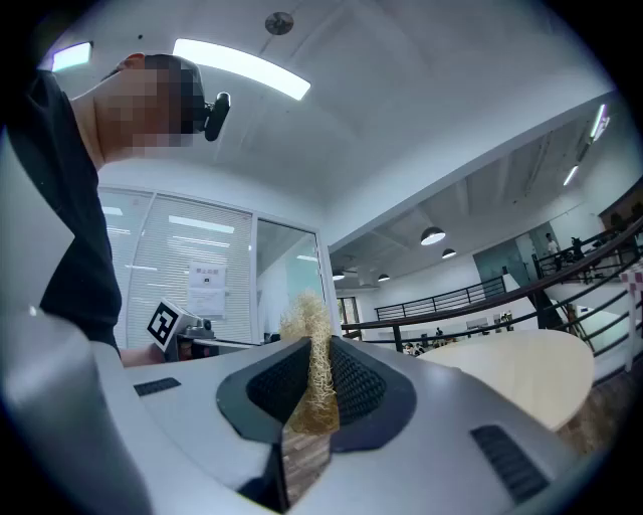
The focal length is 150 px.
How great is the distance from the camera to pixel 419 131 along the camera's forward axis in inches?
40.50

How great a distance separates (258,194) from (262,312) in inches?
48.48

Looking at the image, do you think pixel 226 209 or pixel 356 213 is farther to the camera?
pixel 356 213

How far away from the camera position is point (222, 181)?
131.2cm

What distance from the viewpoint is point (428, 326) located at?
4110 mm

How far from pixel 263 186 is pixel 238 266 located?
1.000 metres

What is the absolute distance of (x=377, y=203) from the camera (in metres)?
1.389

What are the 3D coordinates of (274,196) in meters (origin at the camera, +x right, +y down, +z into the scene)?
(-0.564, -0.735, 1.645)

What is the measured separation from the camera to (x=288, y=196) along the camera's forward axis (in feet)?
5.780

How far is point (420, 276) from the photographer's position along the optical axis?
4392 millimetres

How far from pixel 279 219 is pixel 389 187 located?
1155 millimetres

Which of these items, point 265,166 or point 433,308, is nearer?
point 265,166

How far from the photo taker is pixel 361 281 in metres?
3.876

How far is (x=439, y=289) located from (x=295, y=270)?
4.577 m

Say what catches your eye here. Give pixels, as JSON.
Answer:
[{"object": "scrubber", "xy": [313, 331]}]

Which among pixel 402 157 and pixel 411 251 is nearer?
pixel 402 157

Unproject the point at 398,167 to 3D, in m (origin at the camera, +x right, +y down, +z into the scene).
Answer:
(0.720, -0.881, 1.227)

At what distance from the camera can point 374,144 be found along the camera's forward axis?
4.695 feet
